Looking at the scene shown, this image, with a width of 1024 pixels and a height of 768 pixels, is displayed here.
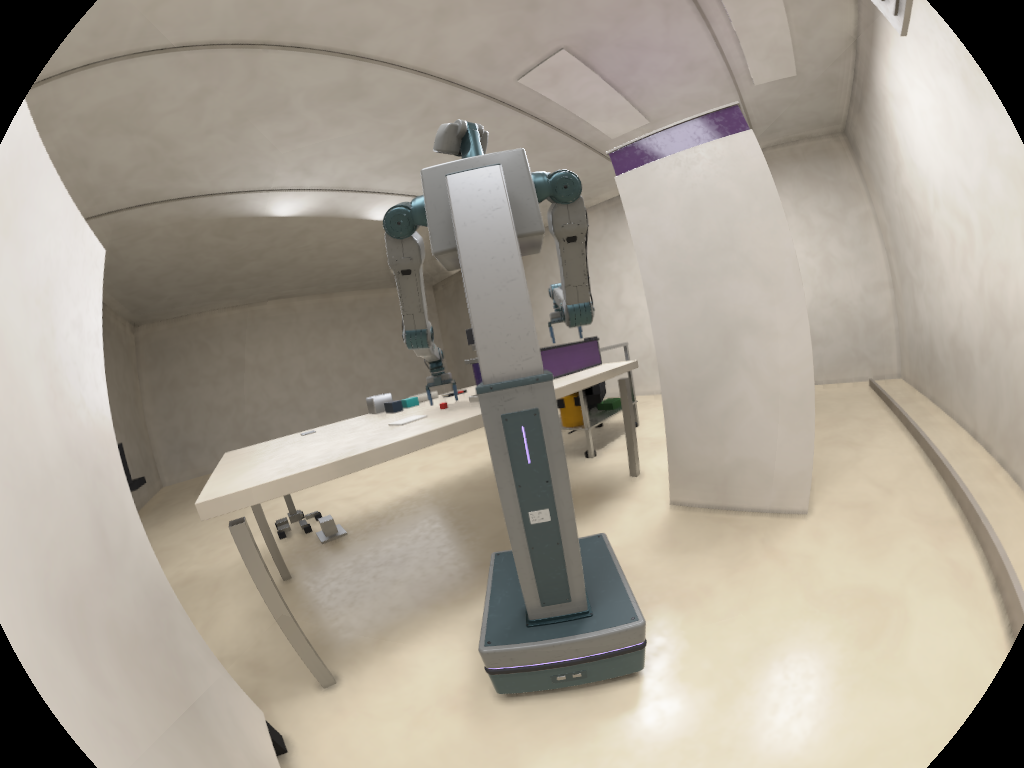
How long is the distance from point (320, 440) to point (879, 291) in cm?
520.9

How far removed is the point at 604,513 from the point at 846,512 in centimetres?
133.8

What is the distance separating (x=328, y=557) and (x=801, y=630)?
2.318 meters

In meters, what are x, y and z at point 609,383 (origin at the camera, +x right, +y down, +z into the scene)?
(1.526, -0.008, 5.185)

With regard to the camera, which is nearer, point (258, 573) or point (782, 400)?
point (258, 573)

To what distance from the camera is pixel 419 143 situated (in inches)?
95.66

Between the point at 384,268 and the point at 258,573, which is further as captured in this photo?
the point at 384,268

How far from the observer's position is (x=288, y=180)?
7.483ft

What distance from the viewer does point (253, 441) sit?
5100mm

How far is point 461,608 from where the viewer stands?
118.7cm

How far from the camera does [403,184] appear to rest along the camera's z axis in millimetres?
3092

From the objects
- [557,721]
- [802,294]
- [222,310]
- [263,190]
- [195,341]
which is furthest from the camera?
[222,310]

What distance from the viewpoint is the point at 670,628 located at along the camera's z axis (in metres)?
0.846

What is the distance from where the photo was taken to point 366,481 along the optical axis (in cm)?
314.0

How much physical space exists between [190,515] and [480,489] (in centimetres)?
341.0

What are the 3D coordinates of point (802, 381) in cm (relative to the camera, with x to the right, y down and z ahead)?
(124.7, -1.1, 108.9)

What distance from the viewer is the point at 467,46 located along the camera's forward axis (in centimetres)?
139.2

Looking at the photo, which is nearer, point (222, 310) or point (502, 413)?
point (502, 413)

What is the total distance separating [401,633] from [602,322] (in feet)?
15.771

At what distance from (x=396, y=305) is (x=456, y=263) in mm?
7146

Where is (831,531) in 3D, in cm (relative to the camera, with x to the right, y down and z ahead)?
(139.4, 64.4, 91.6)

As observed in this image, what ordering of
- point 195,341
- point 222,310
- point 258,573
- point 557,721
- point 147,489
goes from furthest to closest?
1. point 222,310
2. point 195,341
3. point 147,489
4. point 258,573
5. point 557,721

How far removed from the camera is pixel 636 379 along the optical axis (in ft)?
15.851
